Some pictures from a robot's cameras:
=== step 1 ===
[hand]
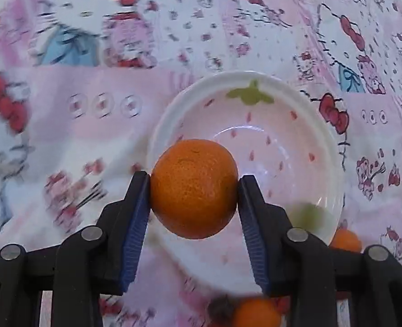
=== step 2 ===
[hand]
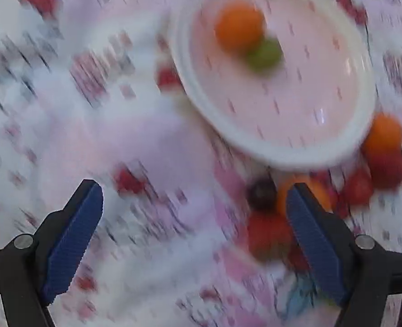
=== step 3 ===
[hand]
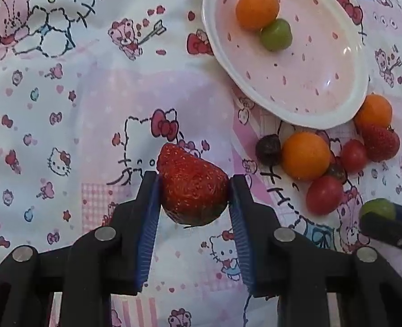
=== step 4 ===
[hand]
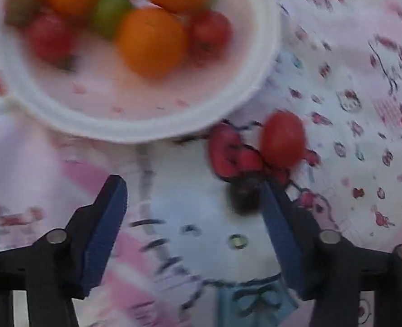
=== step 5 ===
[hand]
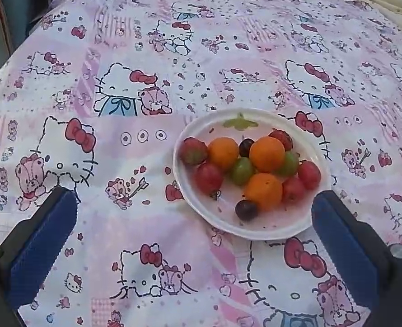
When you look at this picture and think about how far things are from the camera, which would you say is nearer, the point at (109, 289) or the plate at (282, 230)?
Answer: point at (109, 289)
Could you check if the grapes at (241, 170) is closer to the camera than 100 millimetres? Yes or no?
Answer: No.
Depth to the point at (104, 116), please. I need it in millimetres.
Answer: 344
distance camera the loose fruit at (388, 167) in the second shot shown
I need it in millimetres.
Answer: 194
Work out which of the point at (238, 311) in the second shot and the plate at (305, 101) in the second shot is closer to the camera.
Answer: point at (238, 311) in the second shot
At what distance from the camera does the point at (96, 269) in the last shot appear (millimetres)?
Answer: 236
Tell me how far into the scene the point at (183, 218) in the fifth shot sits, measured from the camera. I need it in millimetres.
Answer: 287
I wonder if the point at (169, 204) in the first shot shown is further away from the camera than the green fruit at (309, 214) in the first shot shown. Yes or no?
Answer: No.
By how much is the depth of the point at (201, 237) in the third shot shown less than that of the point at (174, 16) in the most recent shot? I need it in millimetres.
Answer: 382
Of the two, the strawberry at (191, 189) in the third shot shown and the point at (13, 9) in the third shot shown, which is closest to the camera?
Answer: strawberry at (191, 189) in the third shot shown
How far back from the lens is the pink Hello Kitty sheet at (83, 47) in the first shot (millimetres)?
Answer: 197
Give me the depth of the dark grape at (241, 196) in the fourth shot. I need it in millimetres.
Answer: 147
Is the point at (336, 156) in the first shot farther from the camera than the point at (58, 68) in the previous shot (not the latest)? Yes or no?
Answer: Yes.
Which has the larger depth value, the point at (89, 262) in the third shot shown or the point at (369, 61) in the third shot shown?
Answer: point at (369, 61) in the third shot shown
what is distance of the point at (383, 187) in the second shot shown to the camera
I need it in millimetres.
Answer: 204
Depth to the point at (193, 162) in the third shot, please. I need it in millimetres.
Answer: 126
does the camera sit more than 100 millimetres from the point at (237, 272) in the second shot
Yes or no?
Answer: Yes.
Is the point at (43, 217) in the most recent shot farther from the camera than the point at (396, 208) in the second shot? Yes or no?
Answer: No.
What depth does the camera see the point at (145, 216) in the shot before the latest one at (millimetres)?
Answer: 147
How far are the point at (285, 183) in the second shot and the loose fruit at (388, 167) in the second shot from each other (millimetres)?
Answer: 92
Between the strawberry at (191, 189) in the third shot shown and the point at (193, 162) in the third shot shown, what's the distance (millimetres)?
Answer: 16
